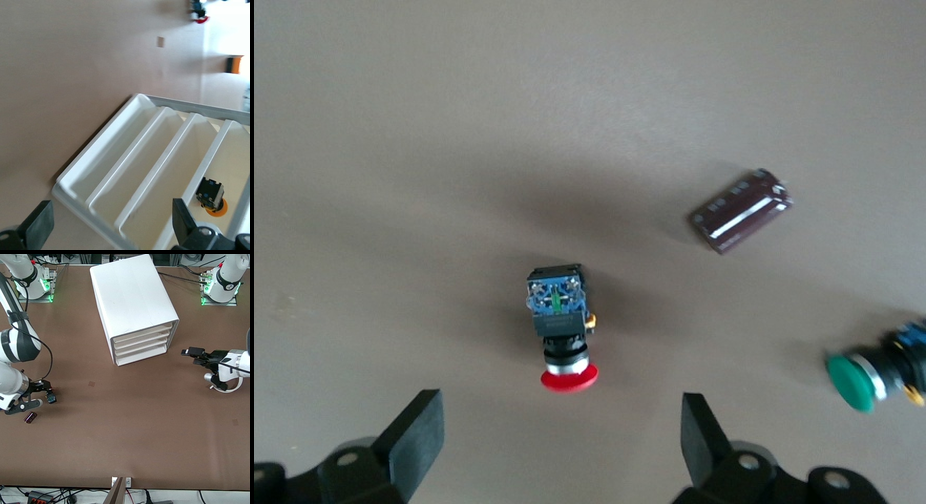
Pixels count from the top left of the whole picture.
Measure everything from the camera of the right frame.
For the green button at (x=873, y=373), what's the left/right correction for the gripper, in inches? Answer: right by 7.6
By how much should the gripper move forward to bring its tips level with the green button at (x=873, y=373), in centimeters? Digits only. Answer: 9.1
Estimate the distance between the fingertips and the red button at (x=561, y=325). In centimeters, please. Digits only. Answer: 9.2
